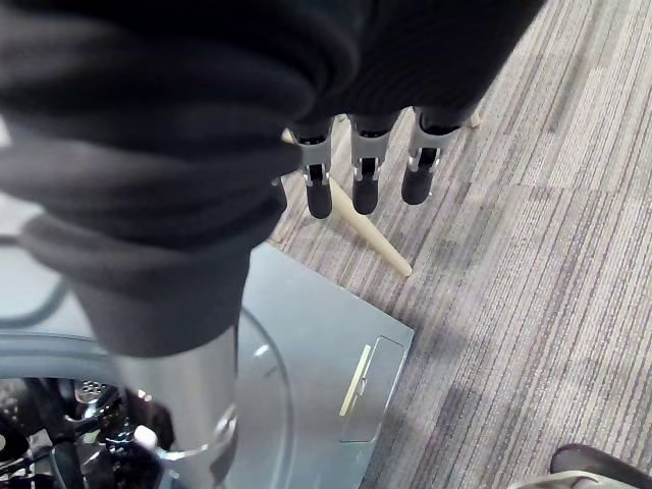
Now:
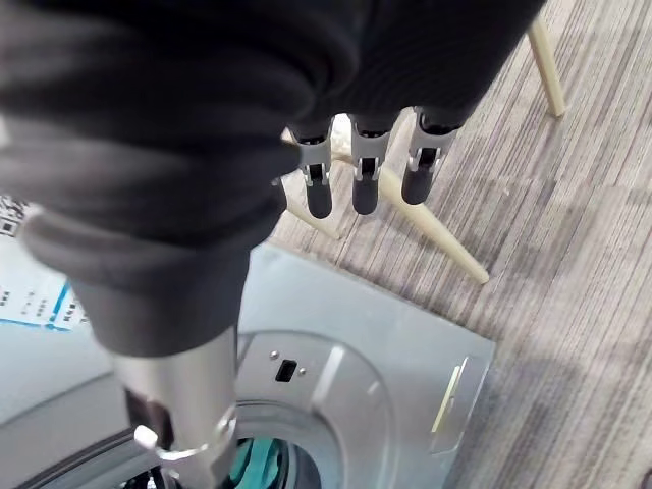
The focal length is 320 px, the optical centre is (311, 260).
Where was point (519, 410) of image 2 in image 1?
[436, 397]
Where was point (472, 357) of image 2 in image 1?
[386, 338]
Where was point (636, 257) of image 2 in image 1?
[537, 245]
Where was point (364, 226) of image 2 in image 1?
[304, 228]
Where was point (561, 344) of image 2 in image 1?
[474, 329]
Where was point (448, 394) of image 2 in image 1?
[358, 375]
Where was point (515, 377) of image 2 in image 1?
[433, 364]
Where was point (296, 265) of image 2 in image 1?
hidden
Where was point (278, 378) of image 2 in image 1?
hidden
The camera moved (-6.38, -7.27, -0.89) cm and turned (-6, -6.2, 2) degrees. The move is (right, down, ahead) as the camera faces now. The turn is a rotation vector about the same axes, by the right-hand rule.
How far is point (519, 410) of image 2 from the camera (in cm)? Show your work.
Match in image 1: (436, 397)
Lens distortion: small
With the camera's turn undone = (436, 397) rotated by (6, 6.2, -2) degrees = (476, 360)
Disparity in y = 360 - 410 = -50 px
Pixels from centre = 360 - 260 = 100 px
Depth = (focal length × move down - pixels from centre × move ahead) / disparity = (320 × (-7.27) - 100 × (-0.89)) / (-50) = (-2326.4 - (-89)) / (-50) = -2237.4 / (-50) = 44.7 cm
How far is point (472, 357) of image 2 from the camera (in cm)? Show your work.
Match in image 1: (386, 338)
Lens distortion: small
With the camera's turn undone = (386, 338) rotated by (6, 6.2, -2) degrees = (424, 302)
Disparity in y = 302 - 357 = -55 px
Pixels from centre = 302 - 260 = 42 px
Depth = (focal length × move down - pixels from centre × move ahead) / disparity = (320 × (-7.27) - 42 × (-0.89)) / (-55) = (-2326.4 - (-37.38)) / (-55) = -2289.02 / (-55) = 41.6 cm
